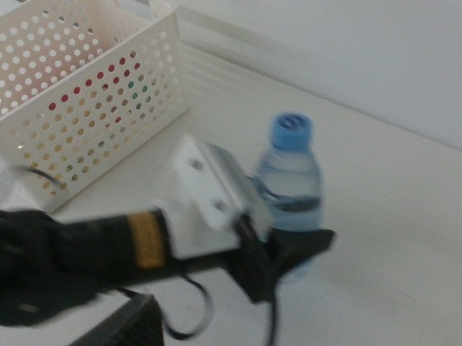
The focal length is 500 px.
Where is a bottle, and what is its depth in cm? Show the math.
Position in the image: (289, 173)
Edges: (282, 114), (291, 230)
Size in pixels = sqrt((291 - 282)^2 + (230 - 114)^2) = 116 px
True size ≈ 8.8 cm
Distance from the camera = focal length * true size / size in pixels = 500 * 8.8 / 116 = 37.9 cm
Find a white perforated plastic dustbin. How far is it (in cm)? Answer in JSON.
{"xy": [52, 48], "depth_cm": 66.2}
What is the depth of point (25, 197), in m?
0.56
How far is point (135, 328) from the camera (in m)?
0.10
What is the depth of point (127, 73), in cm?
56.1
